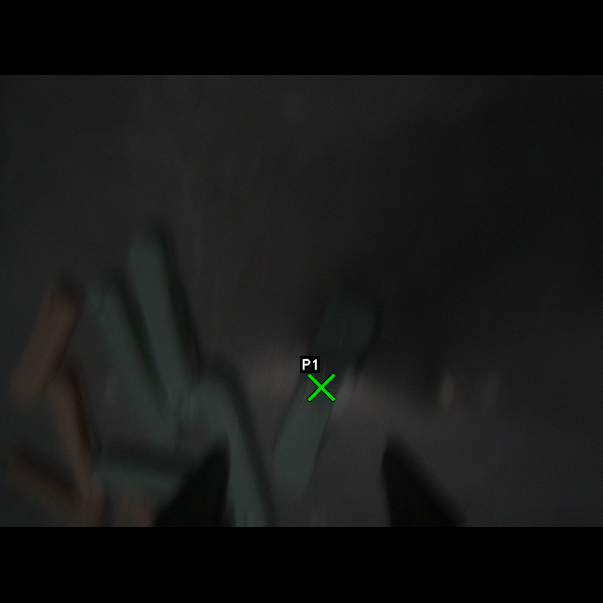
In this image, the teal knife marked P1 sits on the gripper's right.
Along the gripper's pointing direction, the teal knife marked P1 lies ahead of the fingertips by 34 millimeters.
